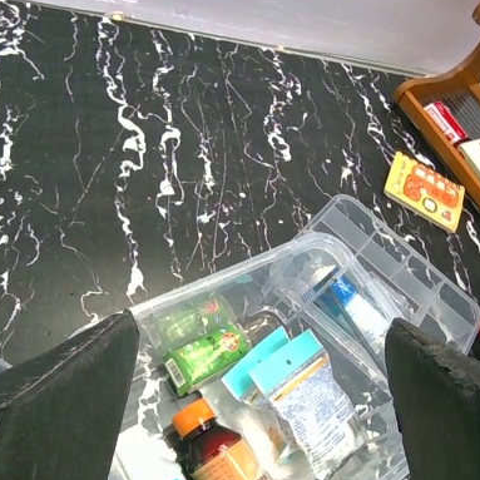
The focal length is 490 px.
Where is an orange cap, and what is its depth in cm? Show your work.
Pixel: (199, 412)
Edges: (174, 428), (210, 406)
Apparent size = sqrt((210 - 174)**2 + (428 - 406)**2) = 42 px
Physical size ~ 2.9 cm
Distance from the camera = focal length * physical size / apparent size = 490 * 2.9 / 42 = 33.8 cm
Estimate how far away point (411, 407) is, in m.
0.121
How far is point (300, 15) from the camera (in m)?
0.673
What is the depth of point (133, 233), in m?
0.445
